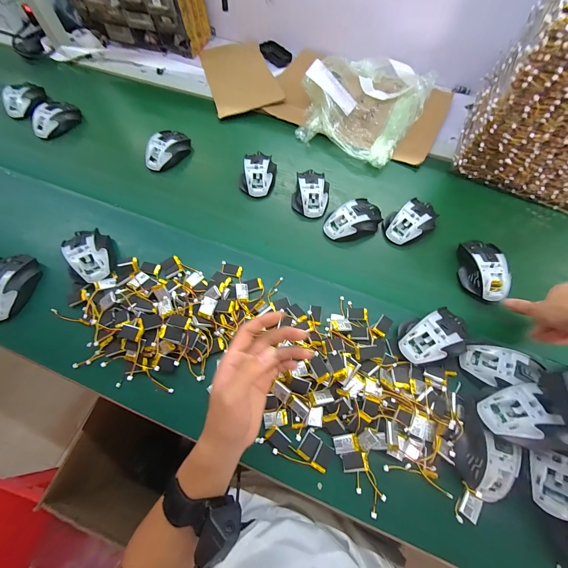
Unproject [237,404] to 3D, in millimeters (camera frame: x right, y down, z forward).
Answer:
(-44, 112, 248)

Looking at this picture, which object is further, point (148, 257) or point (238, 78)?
point (238, 78)

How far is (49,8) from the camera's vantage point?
70.8 centimetres

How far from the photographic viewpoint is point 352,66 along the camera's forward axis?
733 millimetres

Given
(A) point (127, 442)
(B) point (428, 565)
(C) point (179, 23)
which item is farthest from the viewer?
(B) point (428, 565)

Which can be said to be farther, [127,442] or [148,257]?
[127,442]

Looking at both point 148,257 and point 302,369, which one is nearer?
point 302,369

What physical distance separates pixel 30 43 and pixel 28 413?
1.426 meters

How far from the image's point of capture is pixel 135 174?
92.7 centimetres

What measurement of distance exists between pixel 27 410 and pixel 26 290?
3.865 ft

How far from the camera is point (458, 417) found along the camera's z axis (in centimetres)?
36.3

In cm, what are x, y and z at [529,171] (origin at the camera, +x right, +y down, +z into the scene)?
(48.7, -22.3, 52.6)

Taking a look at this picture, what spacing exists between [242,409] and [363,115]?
68.7 cm

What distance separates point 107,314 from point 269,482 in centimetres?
37.8

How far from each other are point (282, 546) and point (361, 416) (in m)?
0.204

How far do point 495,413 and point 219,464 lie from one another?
0.336 m

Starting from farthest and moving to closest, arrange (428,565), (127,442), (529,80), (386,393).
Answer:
(428,565), (127,442), (529,80), (386,393)

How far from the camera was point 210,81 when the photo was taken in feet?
2.388

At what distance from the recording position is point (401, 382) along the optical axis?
0.372 meters

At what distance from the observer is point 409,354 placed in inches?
15.26

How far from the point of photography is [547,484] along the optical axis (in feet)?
1.027

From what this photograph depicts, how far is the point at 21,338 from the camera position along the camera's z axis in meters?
0.428

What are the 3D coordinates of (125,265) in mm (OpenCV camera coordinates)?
(-279, -33, 466)
